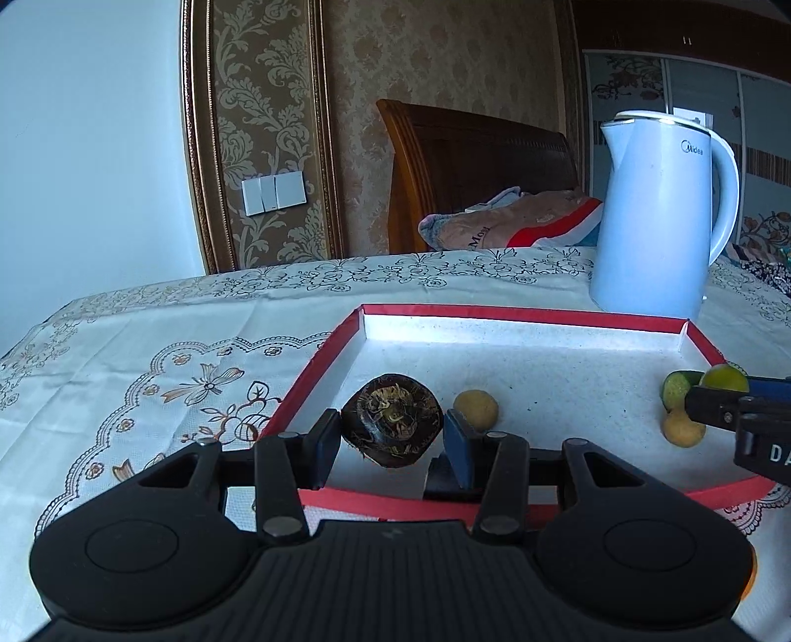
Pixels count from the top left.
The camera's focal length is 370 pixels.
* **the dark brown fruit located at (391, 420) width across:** 4 cm
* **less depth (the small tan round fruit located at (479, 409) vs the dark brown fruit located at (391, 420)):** The dark brown fruit
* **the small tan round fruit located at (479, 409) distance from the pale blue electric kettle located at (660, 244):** 28 cm
